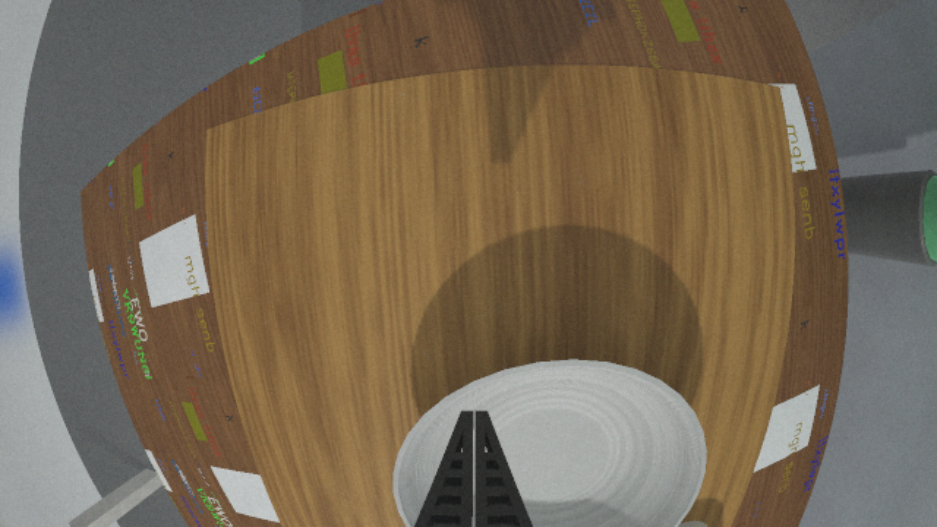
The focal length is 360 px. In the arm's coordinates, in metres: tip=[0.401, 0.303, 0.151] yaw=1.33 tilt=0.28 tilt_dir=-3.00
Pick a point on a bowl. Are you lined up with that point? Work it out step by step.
Bowl: pixel (571, 445)
Where the gripper would land: (490, 342)
Offset right in the image ≈ 0.053 m
Offset up in the image ≈ -0.067 m
Image right, in the arm's axes = (cos(yaw), sin(yaw)) = (cos(1.33), sin(1.33)) = (0.238, 0.971)
Image up, in the arm's axes = (-sin(yaw), cos(yaw)) = (-0.971, 0.238)
Move = offset right × image right + offset up × image up = 0.053 × (0.238, 0.971) + (-0.067) × (-0.971, 0.238) = (0.078, 0.036) m
Goal = tip + move = (0.401, 0.303) + (0.078, 0.036) = (0.479, 0.339) m
Length of the move = √(0.078² + 0.036²) = 0.086 m
Lined up (within 0.02 m)? 0.086 ≥ 0.02, so no
